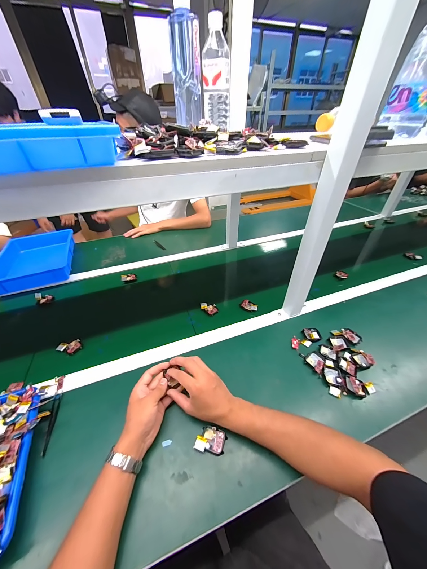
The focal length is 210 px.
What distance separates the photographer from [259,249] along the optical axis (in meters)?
0.855

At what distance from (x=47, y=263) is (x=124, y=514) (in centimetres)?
87.3

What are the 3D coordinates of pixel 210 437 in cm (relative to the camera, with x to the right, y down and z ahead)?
(-0.5, 28.3, 38.1)

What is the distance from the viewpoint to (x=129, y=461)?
320 millimetres

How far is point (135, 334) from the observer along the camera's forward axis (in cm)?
57.3

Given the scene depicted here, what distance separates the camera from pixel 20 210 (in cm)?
28.0

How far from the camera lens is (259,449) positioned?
1.214 ft

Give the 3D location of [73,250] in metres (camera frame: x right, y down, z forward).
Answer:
(-0.610, -0.149, 0.898)

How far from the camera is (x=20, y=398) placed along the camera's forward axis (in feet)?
1.338

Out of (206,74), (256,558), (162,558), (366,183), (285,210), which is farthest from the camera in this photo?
(285,210)

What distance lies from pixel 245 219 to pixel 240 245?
3.664 feet

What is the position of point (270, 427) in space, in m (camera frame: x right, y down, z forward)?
(0.093, 0.234, 0.336)

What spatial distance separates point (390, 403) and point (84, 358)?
27.60 inches

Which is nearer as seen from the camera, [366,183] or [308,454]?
[308,454]

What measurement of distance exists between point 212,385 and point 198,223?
818mm

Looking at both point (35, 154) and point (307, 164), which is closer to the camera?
point (35, 154)

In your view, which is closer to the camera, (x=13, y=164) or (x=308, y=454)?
(x=13, y=164)

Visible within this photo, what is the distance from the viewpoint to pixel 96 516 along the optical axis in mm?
276

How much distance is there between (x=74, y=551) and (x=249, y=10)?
1.048 meters

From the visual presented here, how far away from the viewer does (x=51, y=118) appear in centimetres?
29.3

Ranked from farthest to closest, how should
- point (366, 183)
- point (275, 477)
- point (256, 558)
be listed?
point (366, 183), point (256, 558), point (275, 477)

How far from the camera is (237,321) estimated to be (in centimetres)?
62.3

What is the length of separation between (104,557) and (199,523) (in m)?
0.127
